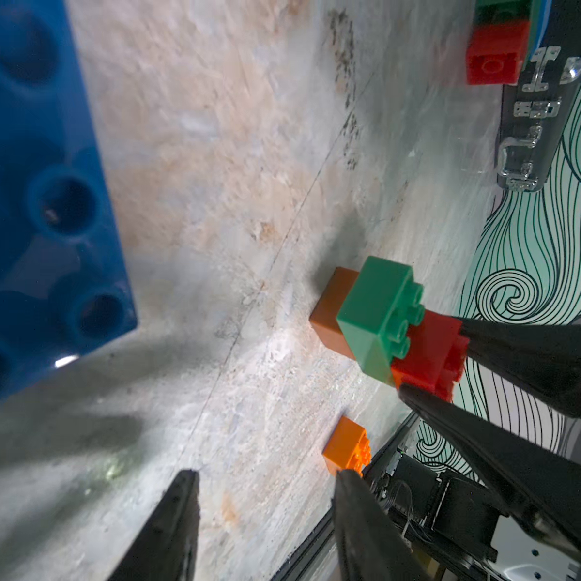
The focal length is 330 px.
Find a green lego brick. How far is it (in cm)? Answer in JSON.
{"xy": [377, 313], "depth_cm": 13.0}
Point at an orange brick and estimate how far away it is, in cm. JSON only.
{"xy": [348, 452], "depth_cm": 23.2}
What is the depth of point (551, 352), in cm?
12.9
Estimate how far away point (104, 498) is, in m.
0.09
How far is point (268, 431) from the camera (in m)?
0.16
